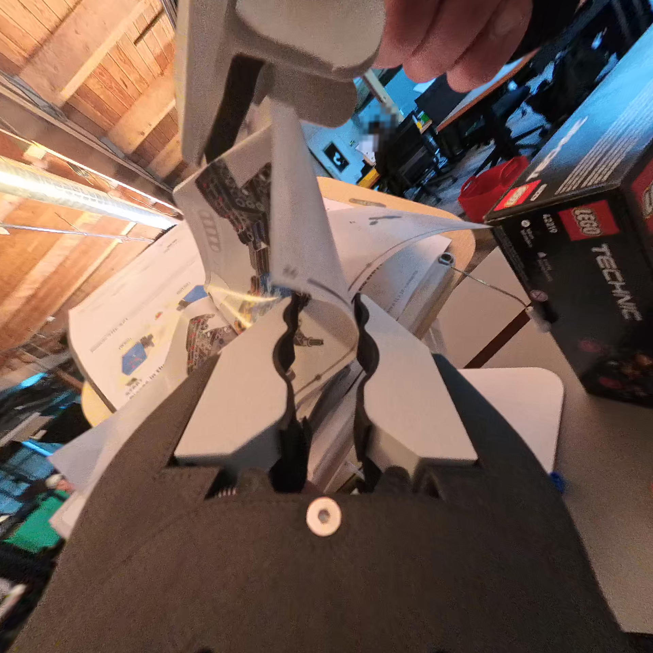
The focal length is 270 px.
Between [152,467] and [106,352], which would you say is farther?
[106,352]

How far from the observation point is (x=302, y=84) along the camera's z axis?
0.13 metres

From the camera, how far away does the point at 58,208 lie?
3.52 m

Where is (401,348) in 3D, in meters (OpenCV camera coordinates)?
(0.026, 0.008, 0.096)

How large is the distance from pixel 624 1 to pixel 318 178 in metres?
3.14

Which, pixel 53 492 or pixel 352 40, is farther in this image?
pixel 53 492

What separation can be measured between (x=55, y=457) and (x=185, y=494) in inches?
7.91

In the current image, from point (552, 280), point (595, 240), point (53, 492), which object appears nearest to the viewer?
point (595, 240)

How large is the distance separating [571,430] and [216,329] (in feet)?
1.01

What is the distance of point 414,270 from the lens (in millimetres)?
207

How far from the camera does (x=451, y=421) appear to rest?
2.78 inches

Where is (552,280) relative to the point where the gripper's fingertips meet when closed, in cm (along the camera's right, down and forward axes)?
(14.9, -1.5, 2.9)

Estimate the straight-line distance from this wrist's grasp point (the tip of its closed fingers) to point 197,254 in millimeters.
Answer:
220

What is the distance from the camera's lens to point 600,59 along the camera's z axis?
2144 mm

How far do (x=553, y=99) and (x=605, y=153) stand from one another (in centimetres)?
326.2

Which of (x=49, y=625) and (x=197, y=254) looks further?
(x=197, y=254)

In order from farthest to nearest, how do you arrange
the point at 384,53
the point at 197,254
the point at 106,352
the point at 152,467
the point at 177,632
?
the point at 197,254 → the point at 106,352 → the point at 384,53 → the point at 152,467 → the point at 177,632

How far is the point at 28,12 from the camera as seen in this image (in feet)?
6.78

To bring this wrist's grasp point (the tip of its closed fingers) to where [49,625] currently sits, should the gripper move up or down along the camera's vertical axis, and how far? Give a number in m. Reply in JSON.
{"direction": "down", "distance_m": 0.060}

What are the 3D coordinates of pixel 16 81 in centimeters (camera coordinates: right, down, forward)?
(-249.4, -197.2, 220.2)

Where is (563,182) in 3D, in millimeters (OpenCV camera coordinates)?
(130, -79, 150)

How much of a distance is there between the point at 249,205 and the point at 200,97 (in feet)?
0.12

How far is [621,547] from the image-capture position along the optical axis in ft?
0.57

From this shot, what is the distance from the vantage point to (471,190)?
85.78 inches

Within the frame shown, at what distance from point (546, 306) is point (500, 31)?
0.543 ft

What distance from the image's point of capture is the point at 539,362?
11.70 inches

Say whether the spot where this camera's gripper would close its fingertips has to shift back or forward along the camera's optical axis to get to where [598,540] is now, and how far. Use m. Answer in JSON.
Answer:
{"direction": "forward", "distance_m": 0.031}
